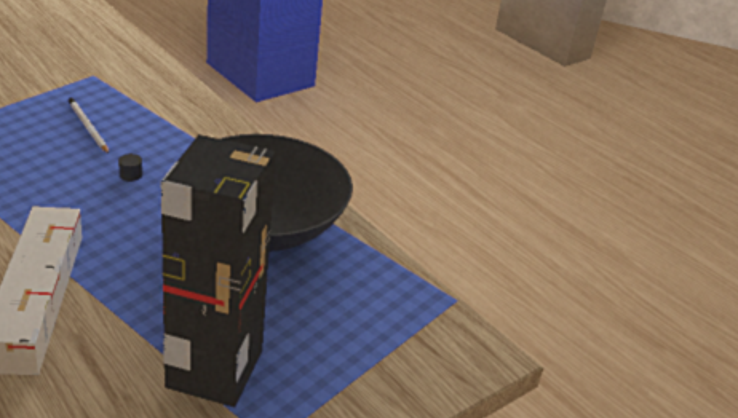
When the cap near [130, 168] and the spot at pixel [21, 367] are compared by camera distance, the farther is the cap near [130, 168].
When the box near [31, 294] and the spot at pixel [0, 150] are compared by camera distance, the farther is the spot at pixel [0, 150].
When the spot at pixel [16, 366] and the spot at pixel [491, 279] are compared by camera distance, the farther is the spot at pixel [491, 279].
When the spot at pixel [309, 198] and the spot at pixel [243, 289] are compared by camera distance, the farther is the spot at pixel [309, 198].
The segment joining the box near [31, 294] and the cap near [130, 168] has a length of ten inches.
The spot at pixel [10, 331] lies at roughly thirty inches from the camera.
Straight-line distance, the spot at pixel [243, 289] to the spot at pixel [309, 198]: twelve inches.
